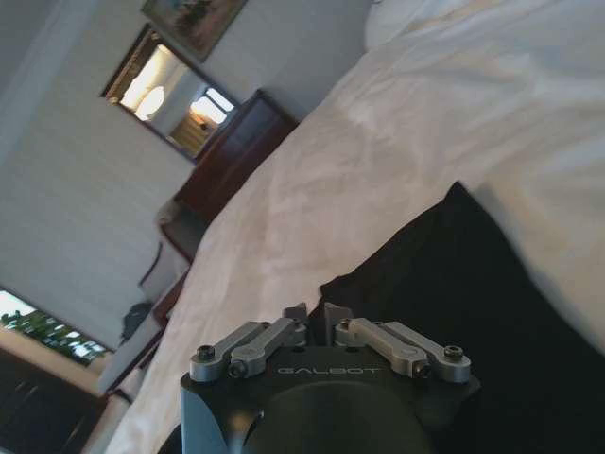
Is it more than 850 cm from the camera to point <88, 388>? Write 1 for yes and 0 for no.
0
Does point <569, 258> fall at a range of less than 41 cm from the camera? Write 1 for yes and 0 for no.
1
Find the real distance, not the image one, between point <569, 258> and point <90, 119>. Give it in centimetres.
372.5 cm
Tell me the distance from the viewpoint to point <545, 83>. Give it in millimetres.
308 mm
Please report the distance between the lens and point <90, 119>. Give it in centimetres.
321.0 cm
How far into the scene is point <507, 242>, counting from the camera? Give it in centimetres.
24.7 cm
